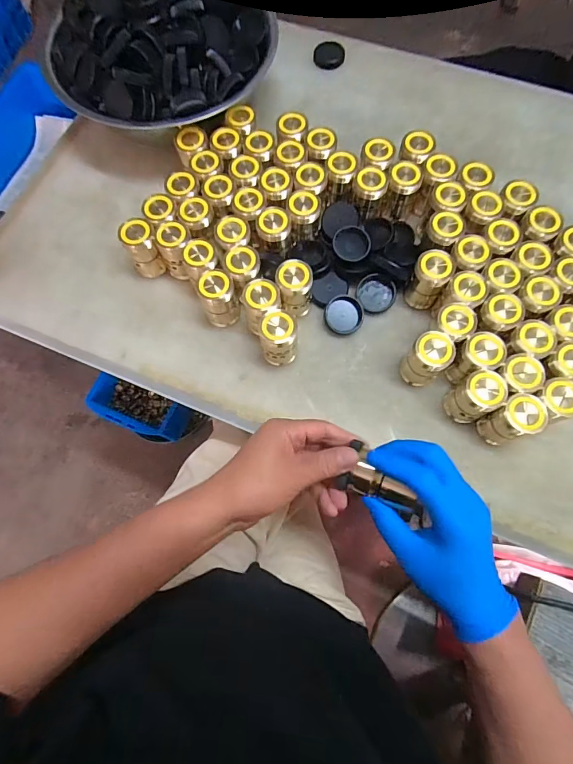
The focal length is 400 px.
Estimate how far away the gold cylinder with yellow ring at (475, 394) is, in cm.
39.1
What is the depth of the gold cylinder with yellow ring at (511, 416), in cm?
38.9
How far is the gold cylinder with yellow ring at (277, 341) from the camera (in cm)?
41.6
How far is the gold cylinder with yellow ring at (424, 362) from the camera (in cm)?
41.1
